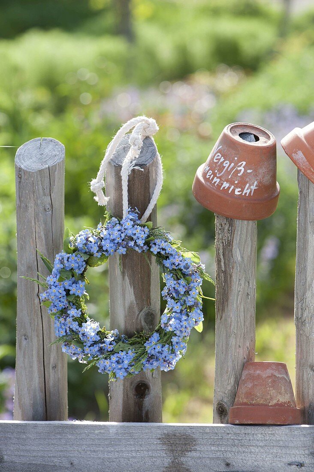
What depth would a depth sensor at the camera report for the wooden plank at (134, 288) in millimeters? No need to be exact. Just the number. 1163
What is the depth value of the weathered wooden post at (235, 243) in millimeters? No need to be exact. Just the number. 1128
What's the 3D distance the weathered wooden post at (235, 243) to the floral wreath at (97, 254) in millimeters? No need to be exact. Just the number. 202
